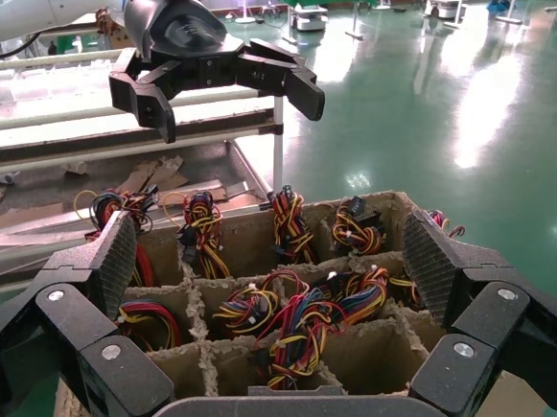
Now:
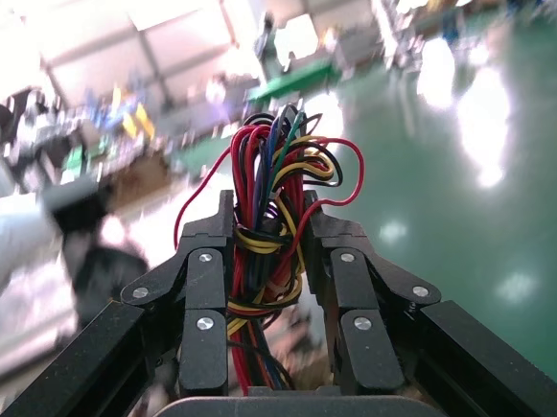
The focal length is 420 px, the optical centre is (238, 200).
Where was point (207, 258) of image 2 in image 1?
on the gripper
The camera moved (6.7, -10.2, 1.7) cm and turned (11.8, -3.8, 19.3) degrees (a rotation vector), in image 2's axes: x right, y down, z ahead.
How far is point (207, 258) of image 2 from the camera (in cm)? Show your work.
Match in image 1: it moves with the camera, so can't triangulate
Depth by eye ≈ 10.9 cm
